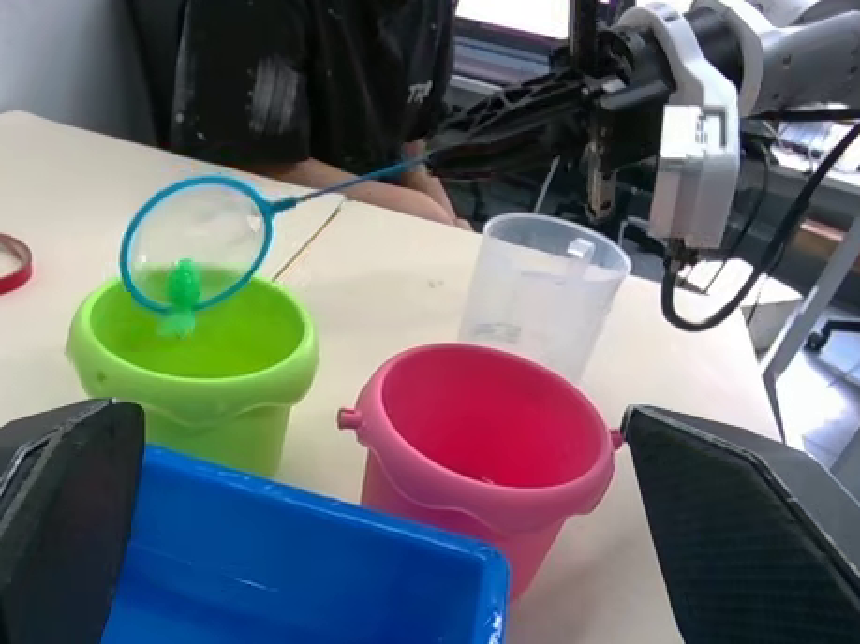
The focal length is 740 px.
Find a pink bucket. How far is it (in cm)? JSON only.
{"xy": [486, 424], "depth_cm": 38.1}
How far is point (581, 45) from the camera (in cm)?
32.3
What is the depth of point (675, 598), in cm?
8.5
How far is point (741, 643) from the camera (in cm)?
7.2
